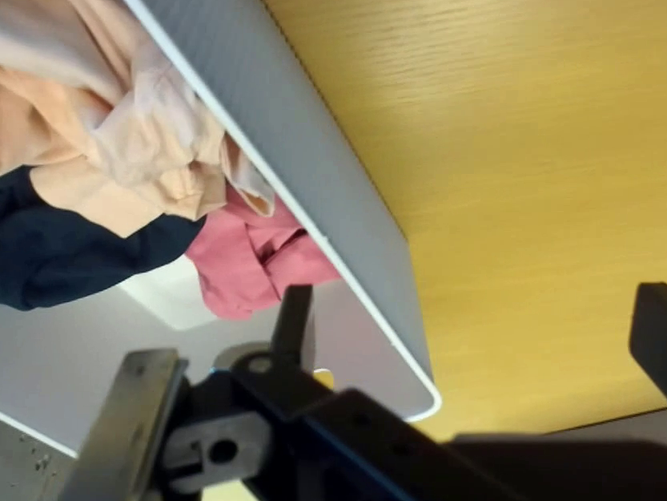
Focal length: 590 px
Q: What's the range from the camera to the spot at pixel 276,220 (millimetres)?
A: Estimated at 414 mm.
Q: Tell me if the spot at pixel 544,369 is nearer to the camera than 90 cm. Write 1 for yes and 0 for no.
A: 1
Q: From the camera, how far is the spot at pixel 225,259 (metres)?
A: Estimated at 0.429 m.
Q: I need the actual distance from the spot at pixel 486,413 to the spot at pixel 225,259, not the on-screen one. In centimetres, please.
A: Around 46.0 cm.
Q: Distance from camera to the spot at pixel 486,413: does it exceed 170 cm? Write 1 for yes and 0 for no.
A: 0
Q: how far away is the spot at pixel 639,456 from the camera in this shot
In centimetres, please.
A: Estimated at 8.8 cm.
